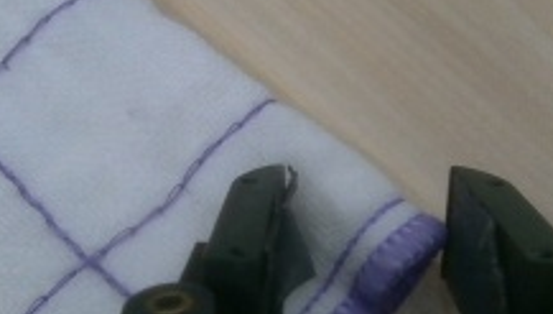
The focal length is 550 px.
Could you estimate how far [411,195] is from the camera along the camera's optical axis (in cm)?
11.9

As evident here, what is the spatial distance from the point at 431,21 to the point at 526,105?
3.2cm

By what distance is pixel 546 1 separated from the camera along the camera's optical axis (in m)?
0.138

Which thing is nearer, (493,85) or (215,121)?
(215,121)

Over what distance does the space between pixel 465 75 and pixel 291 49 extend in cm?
4.2

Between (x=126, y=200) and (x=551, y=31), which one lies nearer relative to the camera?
(x=126, y=200)

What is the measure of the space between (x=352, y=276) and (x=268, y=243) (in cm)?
2.5

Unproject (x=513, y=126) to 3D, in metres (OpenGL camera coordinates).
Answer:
(0.055, 0.007, -0.124)

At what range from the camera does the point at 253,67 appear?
0.446 feet

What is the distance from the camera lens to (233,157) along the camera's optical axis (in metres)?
0.099

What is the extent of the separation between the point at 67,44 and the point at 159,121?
0.153 feet

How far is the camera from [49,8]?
0.144 metres

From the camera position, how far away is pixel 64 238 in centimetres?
12.0

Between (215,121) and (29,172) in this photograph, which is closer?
(215,121)

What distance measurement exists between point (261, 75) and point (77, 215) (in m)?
0.052

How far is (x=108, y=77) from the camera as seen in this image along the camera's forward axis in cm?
13.0

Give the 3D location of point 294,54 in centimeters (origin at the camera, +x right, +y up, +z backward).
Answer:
(0.5, 2.5, -13.7)

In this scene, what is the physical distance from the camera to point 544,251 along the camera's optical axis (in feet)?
0.227

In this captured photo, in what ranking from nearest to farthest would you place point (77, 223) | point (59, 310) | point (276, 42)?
1. point (59, 310)
2. point (77, 223)
3. point (276, 42)

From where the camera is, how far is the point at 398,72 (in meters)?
0.132

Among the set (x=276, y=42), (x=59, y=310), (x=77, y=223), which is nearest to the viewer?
(x=59, y=310)

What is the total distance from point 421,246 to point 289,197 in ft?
0.078

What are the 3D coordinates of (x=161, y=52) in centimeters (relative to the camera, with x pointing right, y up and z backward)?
(-2.6, 2.4, -13.0)
